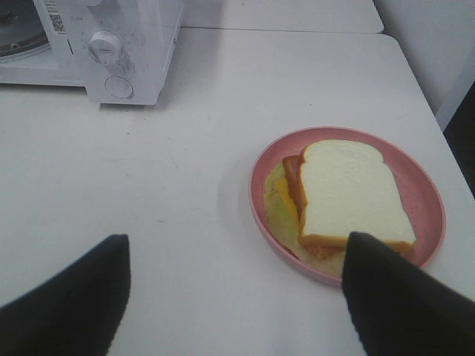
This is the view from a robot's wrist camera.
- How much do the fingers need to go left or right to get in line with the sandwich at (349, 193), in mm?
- 121 millimeters to the right
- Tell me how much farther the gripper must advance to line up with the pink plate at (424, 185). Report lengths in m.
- around 0.279 meters
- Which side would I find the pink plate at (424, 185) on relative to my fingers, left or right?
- right
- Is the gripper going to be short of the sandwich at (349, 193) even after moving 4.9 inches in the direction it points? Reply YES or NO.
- YES
